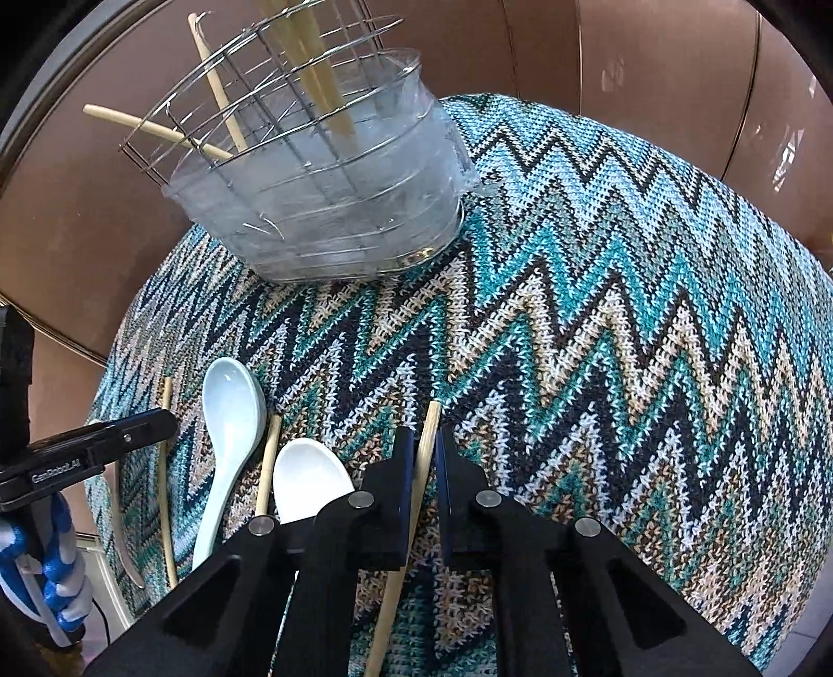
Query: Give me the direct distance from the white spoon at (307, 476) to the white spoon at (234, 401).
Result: 0.058 m.
